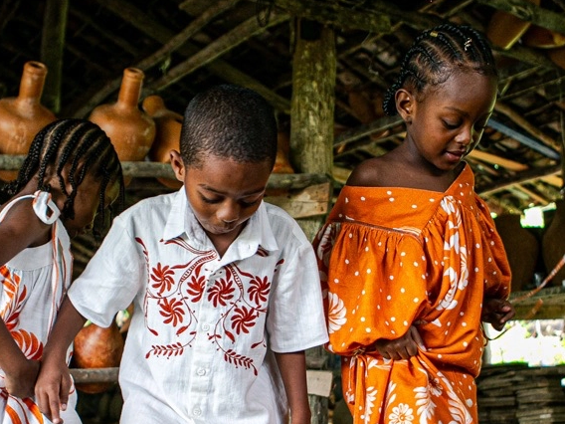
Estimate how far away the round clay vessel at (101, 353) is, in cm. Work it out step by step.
Opposite edges: (93, 324), (93, 394)
Real size ≈ 36.5 cm
Apparent size = 394 − 324 = 70 px
Focal length ≈ 750 px
Distance = focal length × real size / apparent size = 750 × 36.5 / 70 = 391.1 cm
